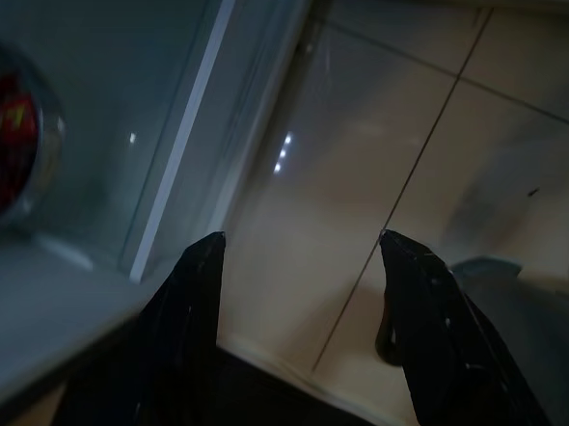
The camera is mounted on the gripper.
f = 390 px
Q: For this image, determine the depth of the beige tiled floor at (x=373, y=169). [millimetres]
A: 671 mm, roughly.
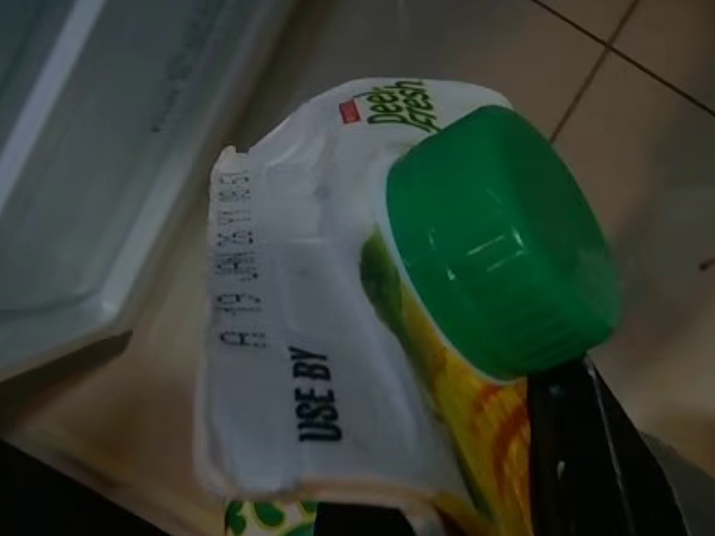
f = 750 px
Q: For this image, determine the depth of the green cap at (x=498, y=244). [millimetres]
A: 68 mm, roughly.
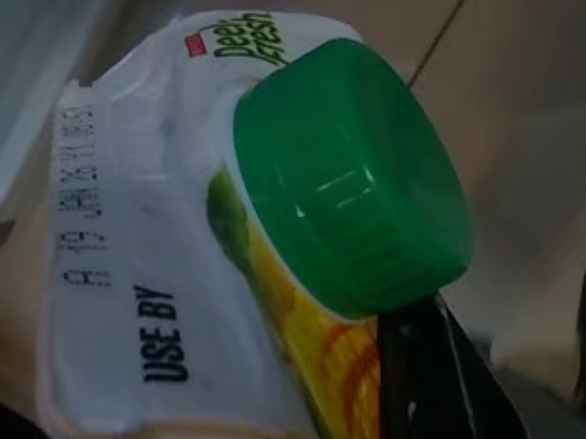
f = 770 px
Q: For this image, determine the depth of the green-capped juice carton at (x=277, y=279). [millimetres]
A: 74 mm, roughly.
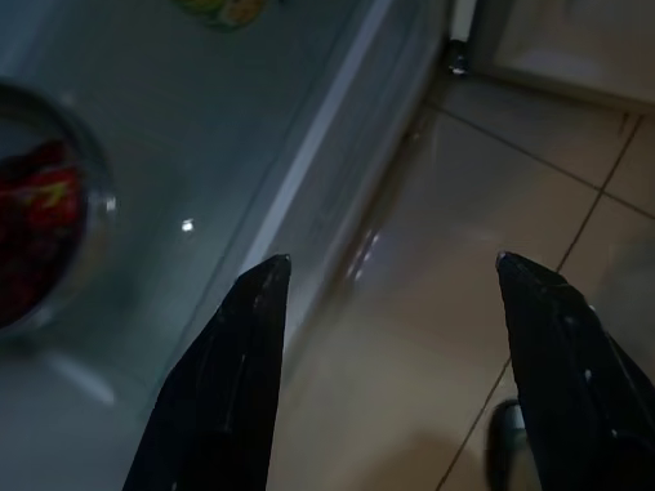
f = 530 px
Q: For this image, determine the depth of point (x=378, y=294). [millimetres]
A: 698 mm, roughly.
